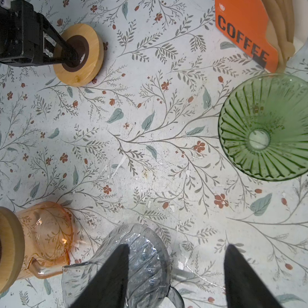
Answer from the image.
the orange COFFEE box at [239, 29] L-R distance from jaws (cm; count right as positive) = 8.3
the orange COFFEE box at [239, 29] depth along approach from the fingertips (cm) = 21.4
